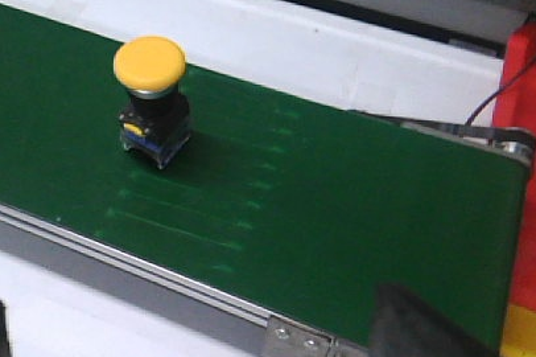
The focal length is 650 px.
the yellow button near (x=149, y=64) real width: 1.4 in
